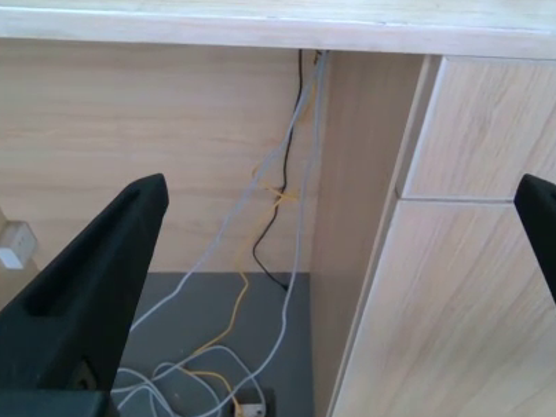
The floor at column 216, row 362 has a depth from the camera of 120.3 centimetres.
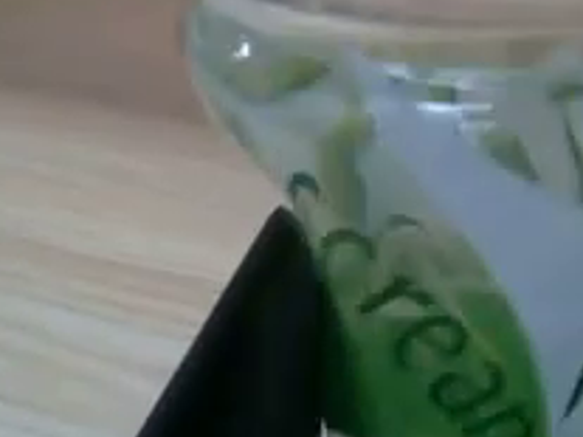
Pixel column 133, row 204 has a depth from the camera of 36.7 centimetres.
